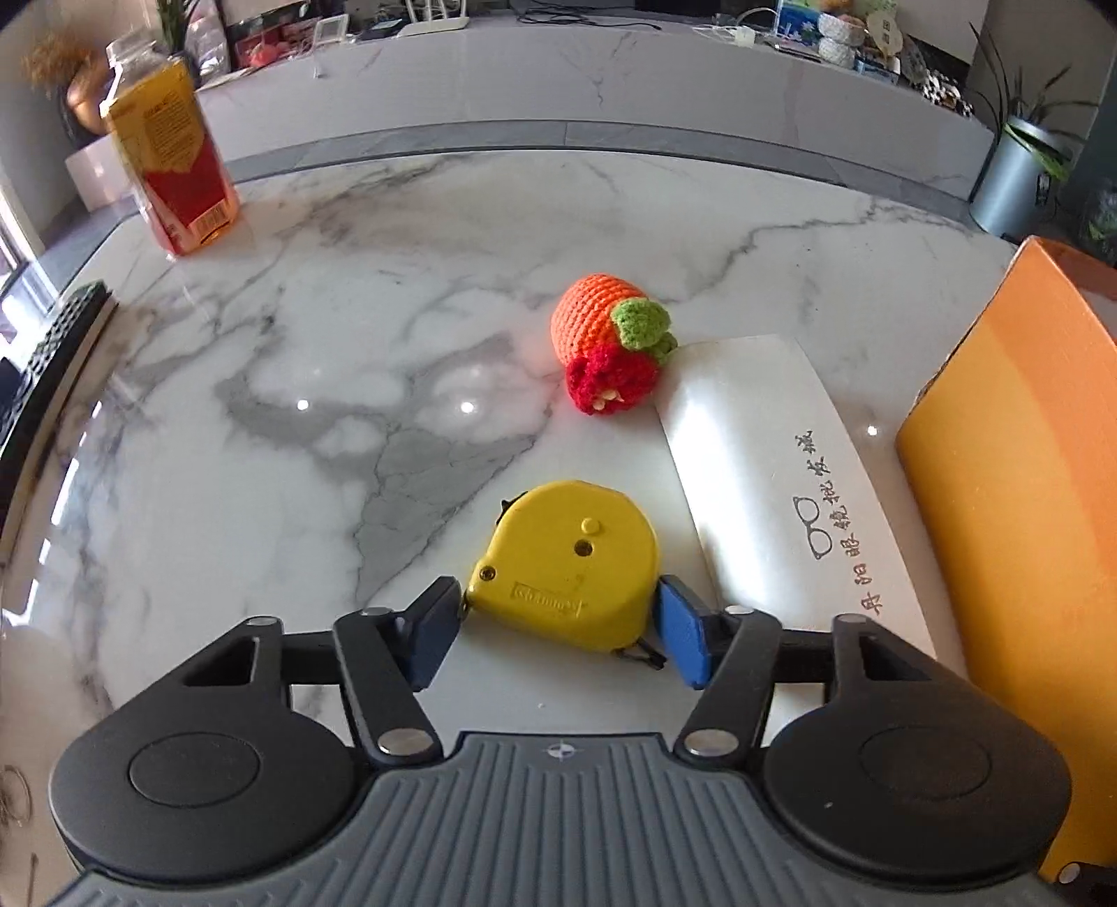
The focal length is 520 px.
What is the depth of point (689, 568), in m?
0.170
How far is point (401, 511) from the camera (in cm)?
18.1
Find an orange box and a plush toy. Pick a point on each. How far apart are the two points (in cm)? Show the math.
Orange box: pixel (1006, 445), depth ~ 12.4 cm
Plush toy: pixel (611, 338), depth ~ 17.9 cm
Gap across the image ~ 13.3 cm
Depth gap = 17.9 - 12.4 = 5.5 cm
Total distance = sqrt(gap across the image**2 + depth gap**2) = sqrt(13.3**2 + 5.5**2) = 14.4 cm
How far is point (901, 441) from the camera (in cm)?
18.9
